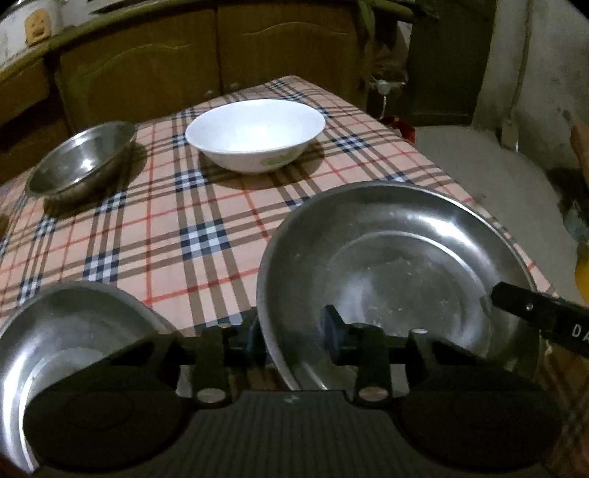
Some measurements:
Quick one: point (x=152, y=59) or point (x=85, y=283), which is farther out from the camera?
point (x=152, y=59)
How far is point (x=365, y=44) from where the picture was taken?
53.8 cm
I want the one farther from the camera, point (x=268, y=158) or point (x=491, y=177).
point (x=491, y=177)
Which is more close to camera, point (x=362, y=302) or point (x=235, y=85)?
point (x=362, y=302)
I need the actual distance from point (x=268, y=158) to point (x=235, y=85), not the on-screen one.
42.7 cm
